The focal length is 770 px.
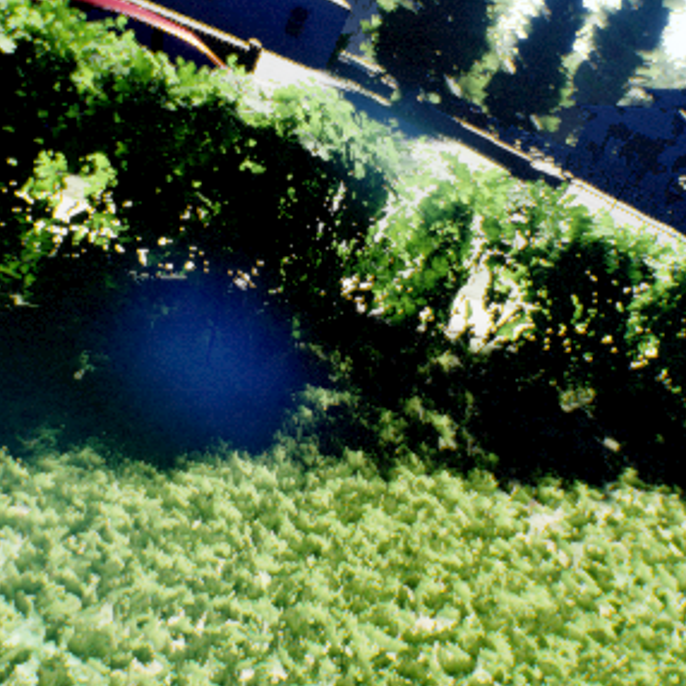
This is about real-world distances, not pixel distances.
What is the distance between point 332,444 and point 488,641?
1.47m

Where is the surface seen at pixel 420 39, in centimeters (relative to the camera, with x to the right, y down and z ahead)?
(368, -1449, 3487)

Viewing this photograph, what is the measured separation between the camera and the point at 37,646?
2.91 m

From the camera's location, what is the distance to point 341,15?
3764cm

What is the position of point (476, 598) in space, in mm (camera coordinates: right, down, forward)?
(704, 1329, 4386)

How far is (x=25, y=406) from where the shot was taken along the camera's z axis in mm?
3945

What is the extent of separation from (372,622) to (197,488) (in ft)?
3.59

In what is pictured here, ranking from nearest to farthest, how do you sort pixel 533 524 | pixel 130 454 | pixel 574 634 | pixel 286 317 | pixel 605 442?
pixel 130 454 < pixel 574 634 < pixel 533 524 < pixel 286 317 < pixel 605 442

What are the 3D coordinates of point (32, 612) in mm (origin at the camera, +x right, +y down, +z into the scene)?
(-1177, 991, 3021)

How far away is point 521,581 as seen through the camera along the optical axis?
182 inches

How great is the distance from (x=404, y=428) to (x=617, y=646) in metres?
1.89

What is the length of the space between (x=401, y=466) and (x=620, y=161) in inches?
2022

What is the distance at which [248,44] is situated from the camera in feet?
69.7

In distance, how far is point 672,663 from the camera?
183 inches

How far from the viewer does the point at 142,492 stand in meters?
3.79

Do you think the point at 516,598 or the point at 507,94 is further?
the point at 507,94

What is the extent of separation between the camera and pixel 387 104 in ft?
123

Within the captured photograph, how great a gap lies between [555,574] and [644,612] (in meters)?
0.62

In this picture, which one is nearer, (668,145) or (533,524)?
(533,524)

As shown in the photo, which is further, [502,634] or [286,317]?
[286,317]

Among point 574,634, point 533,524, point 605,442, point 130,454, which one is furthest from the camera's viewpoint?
point 605,442

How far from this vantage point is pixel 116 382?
14.9 ft

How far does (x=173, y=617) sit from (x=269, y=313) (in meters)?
2.69
